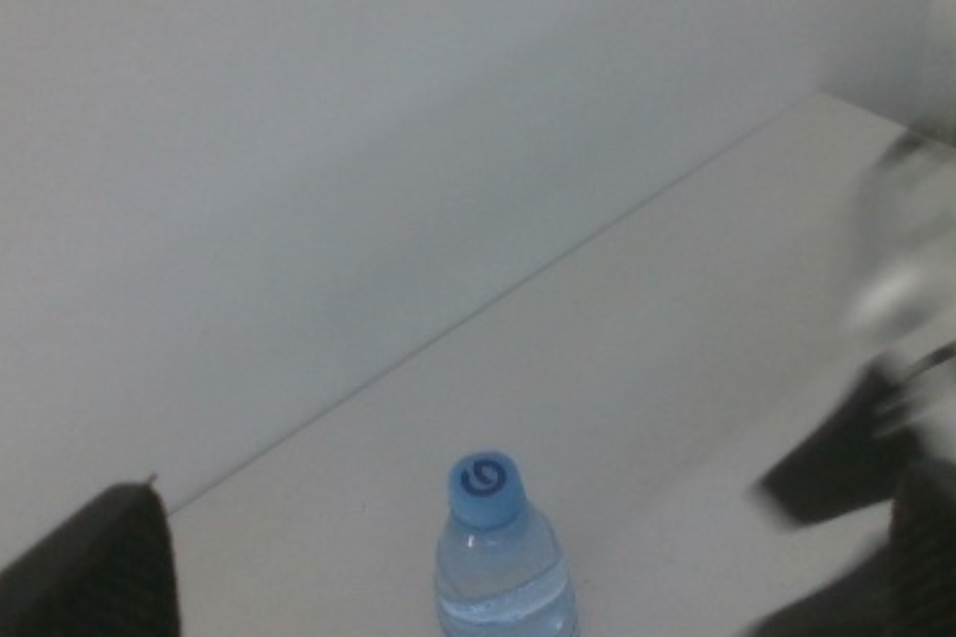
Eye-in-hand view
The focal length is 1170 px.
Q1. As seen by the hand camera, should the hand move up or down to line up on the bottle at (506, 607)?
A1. Going by the hand-eye camera, the hand must shift toward the bottle at (506, 607) down.

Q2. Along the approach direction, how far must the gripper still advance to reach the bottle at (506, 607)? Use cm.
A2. The fingertips would draw even with the bottle at (506, 607) after a forward move of 31.8 cm.

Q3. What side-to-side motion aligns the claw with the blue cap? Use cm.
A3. The off-center distance of the blue cap from the gripper centerline is 0.8 cm to the left.

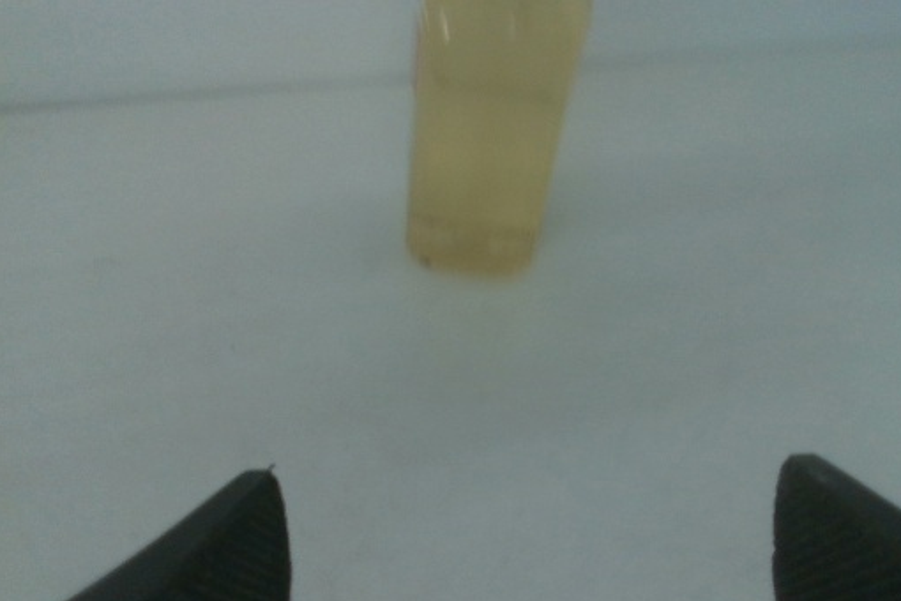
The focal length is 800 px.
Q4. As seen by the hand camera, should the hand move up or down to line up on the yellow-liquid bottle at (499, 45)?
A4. Going by the hand-eye camera, the hand must shift toward the yellow-liquid bottle up.

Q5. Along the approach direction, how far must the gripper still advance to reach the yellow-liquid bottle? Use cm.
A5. The fingertips would draw even with the yellow-liquid bottle after a forward move of 20.0 cm.

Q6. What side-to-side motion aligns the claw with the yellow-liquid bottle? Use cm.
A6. The off-center distance of the yellow-liquid bottle from the gripper centerline is 0.5 cm to the left.

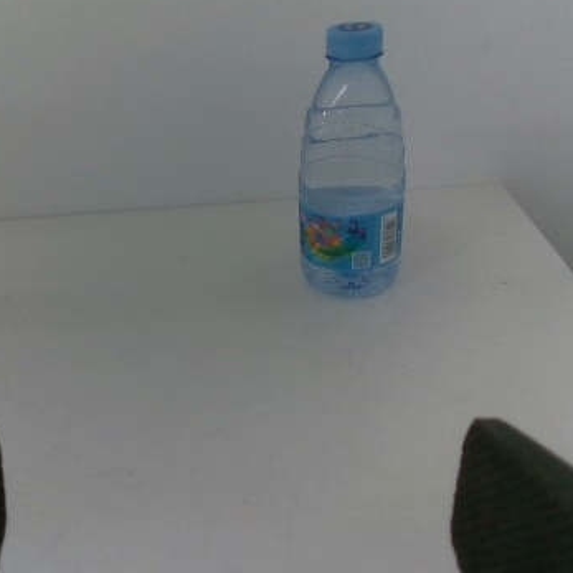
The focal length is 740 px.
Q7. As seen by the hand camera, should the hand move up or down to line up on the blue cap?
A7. Going by the hand-eye camera, the hand must shift toward the blue cap up.

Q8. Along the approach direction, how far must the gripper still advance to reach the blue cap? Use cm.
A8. The fingertips would draw even with the blue cap after a forward move of 34.8 cm.

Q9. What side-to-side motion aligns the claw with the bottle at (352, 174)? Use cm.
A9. The off-center distance of the bottle at (352, 174) from the gripper centerline is 9.1 cm to the right.

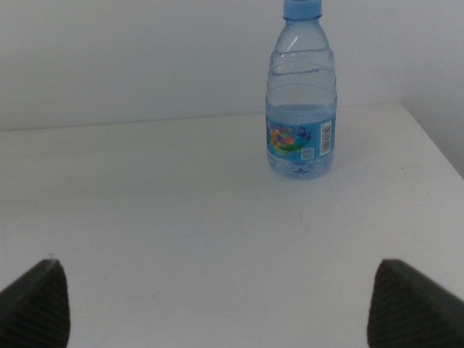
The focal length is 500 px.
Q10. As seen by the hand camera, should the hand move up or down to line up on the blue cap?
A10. Going by the hand-eye camera, the hand must shift toward the blue cap up.

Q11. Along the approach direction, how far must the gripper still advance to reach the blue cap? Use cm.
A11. The fingertips would draw even with the blue cap after a forward move of 34.7 cm.

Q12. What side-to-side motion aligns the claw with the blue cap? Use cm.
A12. The off-center distance of the blue cap from the gripper centerline is 8.5 cm to the right.

